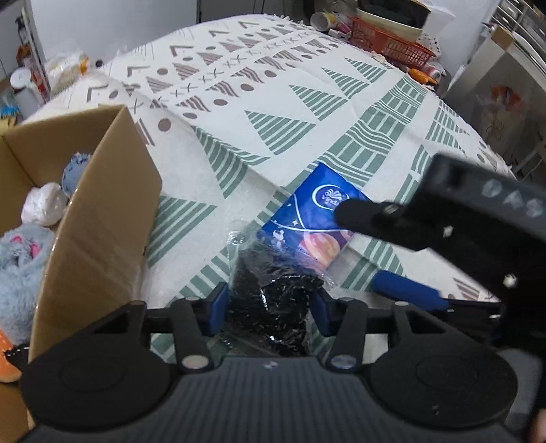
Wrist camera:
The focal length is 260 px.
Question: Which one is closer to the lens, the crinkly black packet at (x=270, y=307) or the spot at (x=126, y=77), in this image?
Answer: The crinkly black packet at (x=270, y=307) is closer.

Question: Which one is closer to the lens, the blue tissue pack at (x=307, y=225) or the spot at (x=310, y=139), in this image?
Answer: The blue tissue pack at (x=307, y=225) is closer.

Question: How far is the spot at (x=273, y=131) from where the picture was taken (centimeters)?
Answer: About 25.2 centimeters.

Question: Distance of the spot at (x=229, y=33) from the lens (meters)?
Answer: The depth is 0.354 meters.

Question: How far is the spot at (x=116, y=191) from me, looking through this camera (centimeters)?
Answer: The camera is 11.8 centimeters from the spot at (x=116, y=191).

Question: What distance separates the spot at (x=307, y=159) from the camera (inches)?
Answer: Its depth is about 9.3 inches.

